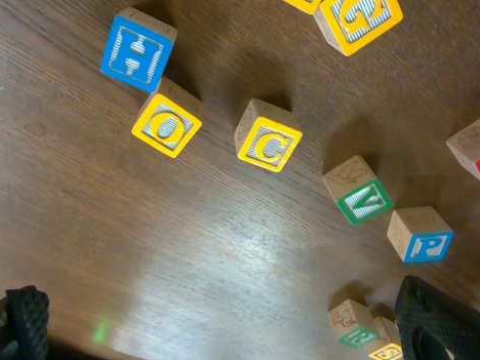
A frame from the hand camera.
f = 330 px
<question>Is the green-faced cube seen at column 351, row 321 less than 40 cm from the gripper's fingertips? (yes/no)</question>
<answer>yes</answer>
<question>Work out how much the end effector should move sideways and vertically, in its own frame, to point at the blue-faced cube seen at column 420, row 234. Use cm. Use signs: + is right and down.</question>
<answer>15.2, 6.6</answer>
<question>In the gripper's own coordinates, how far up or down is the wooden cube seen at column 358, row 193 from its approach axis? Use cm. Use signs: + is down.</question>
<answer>2.9</answer>
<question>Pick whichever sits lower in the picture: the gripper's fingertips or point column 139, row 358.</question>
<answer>point column 139, row 358</answer>
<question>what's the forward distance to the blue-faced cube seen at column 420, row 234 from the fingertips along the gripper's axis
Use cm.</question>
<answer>13.1</answer>
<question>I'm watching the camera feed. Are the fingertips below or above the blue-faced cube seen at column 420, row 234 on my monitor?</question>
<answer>below</answer>
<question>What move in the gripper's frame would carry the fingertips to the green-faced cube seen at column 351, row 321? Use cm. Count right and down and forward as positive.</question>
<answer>13.4, 18.6, 15.9</answer>
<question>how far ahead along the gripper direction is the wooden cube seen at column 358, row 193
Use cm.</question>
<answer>12.3</answer>
